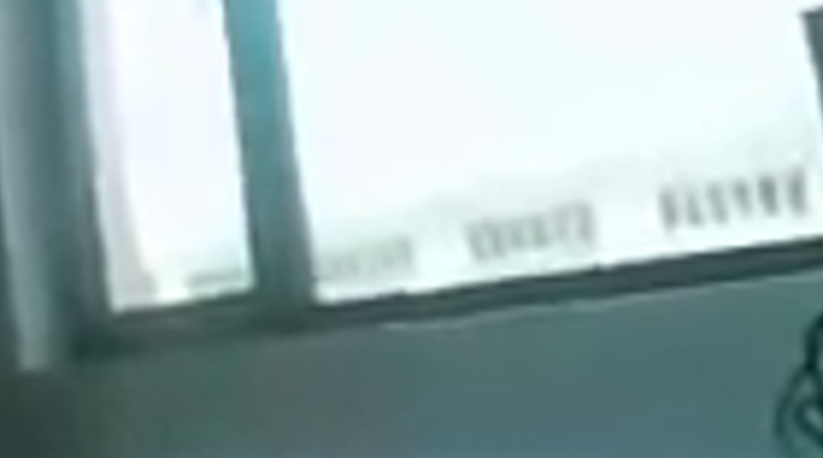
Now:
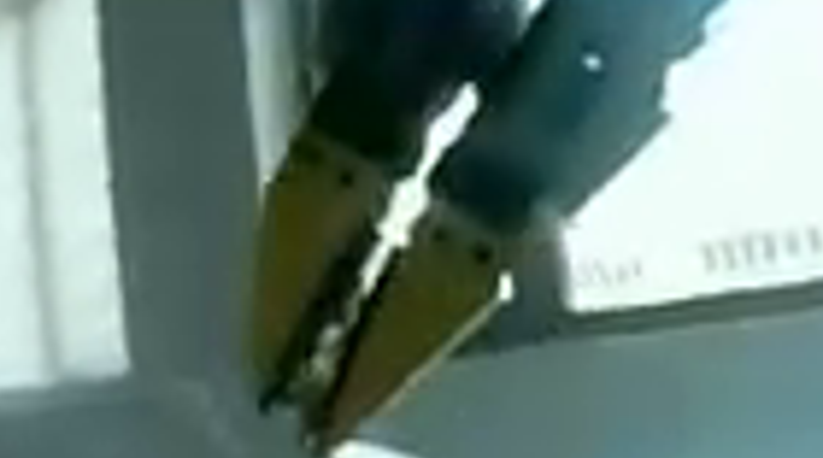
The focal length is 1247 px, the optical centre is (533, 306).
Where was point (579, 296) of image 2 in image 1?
[334, 285]
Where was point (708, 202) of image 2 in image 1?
[458, 186]
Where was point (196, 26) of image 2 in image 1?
out of view
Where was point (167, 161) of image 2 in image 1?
out of view
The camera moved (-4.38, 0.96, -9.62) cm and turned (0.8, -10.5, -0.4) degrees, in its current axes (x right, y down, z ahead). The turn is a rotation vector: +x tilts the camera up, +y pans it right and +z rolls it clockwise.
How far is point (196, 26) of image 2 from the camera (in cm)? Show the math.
In image 1: out of view, so can't triangulate
Depth ≈ 257.2 cm
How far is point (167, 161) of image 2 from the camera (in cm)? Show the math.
In image 1: out of view, so can't triangulate
Depth ≈ 268.0 cm
